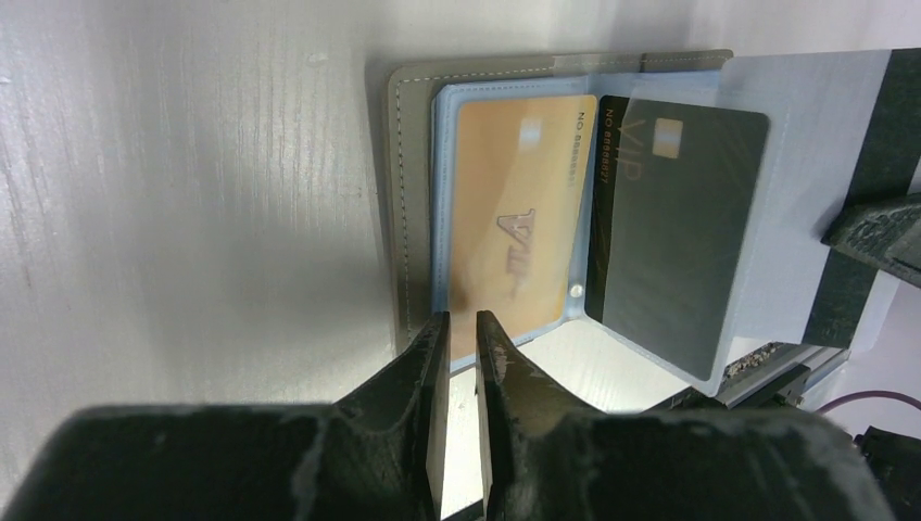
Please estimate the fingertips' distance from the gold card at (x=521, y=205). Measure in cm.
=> 4.1 cm away.
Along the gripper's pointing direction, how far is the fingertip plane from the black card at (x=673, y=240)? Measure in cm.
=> 1.7 cm along the approach axis.
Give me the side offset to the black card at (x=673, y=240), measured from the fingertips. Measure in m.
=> From here, 0.066 m to the right.
